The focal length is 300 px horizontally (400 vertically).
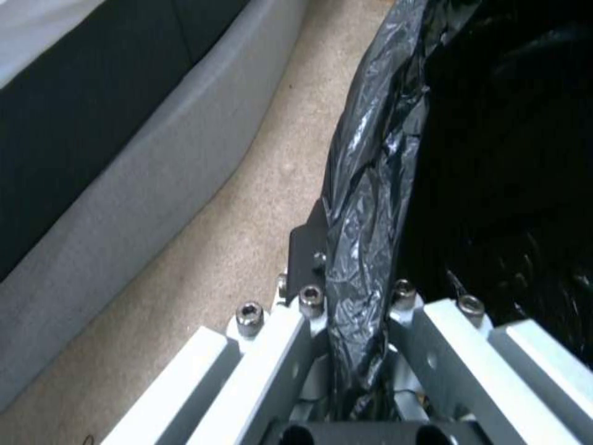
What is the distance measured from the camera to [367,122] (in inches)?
4.49

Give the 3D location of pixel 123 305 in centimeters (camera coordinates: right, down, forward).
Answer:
(-28.2, 9.9, 49.1)

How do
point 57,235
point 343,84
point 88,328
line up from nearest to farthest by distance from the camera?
point 57,235, point 88,328, point 343,84

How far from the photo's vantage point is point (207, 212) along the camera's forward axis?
574 millimetres

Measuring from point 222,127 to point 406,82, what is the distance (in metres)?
0.481

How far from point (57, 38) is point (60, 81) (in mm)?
35

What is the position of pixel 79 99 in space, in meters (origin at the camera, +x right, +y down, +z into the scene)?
(-0.252, -0.110, 0.347)

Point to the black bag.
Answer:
(364, 186)

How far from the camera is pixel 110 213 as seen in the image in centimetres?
43.1

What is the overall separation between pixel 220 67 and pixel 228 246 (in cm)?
23.5

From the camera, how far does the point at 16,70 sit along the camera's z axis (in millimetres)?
279

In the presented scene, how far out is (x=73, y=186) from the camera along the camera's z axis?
14.54 inches

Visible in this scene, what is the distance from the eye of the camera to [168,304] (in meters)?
0.482

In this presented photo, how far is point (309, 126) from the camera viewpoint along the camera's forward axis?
0.671 metres

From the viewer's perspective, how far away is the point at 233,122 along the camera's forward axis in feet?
1.907

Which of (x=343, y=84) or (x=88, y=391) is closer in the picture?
(x=88, y=391)

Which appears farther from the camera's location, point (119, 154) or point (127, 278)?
point (127, 278)

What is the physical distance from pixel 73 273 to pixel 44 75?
21.1 cm
